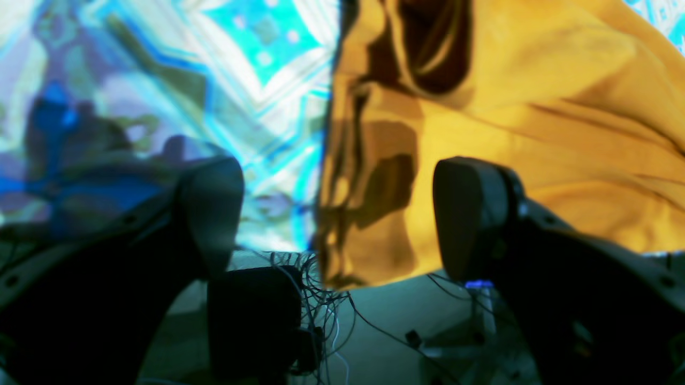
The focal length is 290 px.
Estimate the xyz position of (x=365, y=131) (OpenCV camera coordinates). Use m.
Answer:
(0.008, -0.028, 0.127)

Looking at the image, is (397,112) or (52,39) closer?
(52,39)

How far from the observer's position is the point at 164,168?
10.5cm

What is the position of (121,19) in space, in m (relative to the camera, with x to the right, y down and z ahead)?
(-0.070, -0.055, 0.089)

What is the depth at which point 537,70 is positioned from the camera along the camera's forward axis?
147mm

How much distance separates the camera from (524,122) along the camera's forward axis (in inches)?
5.46

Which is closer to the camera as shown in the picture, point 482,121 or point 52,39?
point 52,39

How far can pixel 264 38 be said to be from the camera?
104mm

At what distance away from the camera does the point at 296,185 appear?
0.412 ft

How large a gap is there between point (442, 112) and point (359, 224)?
0.064 meters

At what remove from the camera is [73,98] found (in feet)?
0.296

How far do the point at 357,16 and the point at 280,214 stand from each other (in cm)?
8.7

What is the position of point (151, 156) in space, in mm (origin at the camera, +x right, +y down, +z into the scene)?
(-70, -14, 103)

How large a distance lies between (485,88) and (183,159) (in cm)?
13.3

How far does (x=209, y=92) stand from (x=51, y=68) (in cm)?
4.4

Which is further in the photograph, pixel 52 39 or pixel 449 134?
pixel 449 134

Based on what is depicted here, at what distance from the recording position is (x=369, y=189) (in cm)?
13.5

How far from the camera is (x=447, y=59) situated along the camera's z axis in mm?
121

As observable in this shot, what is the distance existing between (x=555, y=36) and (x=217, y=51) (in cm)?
16.3

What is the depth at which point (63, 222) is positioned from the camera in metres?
0.099
